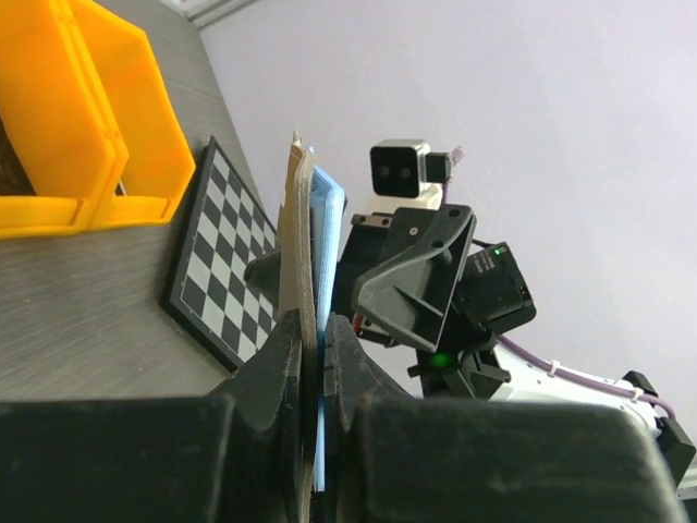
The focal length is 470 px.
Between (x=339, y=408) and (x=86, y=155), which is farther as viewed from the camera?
(x=86, y=155)

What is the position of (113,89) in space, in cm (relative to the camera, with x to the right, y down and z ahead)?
(-22.3, -16.3, 43.1)

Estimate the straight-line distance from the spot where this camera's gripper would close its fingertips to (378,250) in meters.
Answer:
0.205

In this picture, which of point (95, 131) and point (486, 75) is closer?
point (95, 131)

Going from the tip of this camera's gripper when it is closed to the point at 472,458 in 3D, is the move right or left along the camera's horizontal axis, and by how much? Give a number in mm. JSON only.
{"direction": "right", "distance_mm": 21}

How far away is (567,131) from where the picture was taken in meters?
0.772

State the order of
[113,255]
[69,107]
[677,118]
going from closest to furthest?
1. [69,107]
2. [113,255]
3. [677,118]

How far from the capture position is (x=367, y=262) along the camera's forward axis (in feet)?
1.144

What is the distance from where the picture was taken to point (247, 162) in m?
0.847

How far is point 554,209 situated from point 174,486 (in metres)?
0.842

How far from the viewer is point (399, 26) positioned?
78.3cm

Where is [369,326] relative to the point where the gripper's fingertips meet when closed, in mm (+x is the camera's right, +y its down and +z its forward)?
(26, 25, 167)

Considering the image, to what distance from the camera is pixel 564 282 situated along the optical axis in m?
0.805

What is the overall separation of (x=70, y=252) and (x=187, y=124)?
0.338 metres

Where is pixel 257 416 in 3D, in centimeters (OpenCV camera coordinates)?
(-1.3, 2.3, 6.8)

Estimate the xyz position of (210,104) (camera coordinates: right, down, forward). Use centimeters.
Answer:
(-22.6, -25.7, 75.5)

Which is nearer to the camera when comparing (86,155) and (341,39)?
(86,155)

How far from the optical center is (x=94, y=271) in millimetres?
381

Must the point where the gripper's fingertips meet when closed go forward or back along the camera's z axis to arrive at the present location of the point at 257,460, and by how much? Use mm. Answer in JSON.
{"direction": "back", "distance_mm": 100}

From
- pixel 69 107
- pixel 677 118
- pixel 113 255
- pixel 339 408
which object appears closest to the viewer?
pixel 339 408

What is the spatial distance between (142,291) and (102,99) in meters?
0.178

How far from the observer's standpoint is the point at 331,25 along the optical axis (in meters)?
0.797

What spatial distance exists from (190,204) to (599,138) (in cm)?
63.8

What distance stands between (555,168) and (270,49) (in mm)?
523

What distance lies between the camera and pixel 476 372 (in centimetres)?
41.4

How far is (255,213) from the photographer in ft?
2.367

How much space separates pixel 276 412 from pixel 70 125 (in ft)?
1.109
